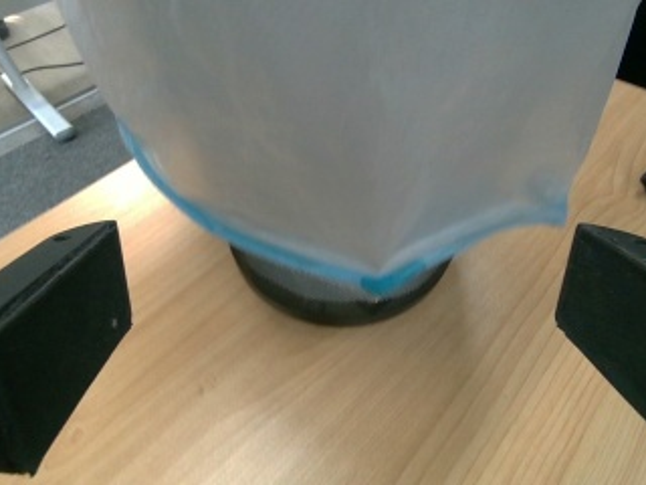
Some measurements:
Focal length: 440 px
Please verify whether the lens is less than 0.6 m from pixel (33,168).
No

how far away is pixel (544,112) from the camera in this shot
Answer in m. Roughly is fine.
0.16

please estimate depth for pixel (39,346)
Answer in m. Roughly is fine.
0.07

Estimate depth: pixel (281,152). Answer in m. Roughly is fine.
0.16

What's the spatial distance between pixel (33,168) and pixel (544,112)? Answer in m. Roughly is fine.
1.56

